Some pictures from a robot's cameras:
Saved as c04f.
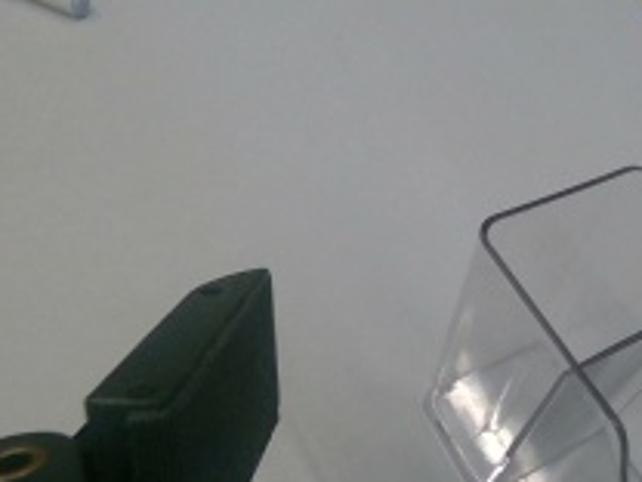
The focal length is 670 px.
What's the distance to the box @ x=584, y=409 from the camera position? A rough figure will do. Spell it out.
one hundred forty-five millimetres

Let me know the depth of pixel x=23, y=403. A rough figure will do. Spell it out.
two hundred forty-three millimetres

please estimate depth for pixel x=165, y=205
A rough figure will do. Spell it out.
two hundred ninety-eight millimetres

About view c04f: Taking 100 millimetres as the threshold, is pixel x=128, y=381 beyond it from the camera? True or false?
false

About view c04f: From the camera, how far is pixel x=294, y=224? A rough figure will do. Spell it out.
two hundred ninety-five millimetres

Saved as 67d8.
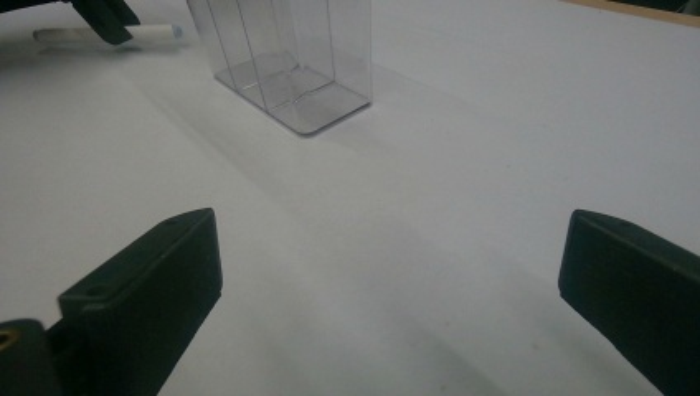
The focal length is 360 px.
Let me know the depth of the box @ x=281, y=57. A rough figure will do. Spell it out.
one hundred ninety millimetres

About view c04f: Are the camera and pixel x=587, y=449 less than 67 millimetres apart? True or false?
false

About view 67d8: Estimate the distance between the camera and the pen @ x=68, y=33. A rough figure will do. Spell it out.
three hundred thirty-three millimetres

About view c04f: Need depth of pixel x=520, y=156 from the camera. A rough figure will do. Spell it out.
three hundred twenty-nine millimetres

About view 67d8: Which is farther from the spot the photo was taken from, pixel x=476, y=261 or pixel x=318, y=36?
pixel x=318, y=36

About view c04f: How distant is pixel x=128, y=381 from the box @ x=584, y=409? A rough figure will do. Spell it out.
one hundred ten millimetres

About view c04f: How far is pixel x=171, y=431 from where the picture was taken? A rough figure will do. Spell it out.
sixty-seven millimetres

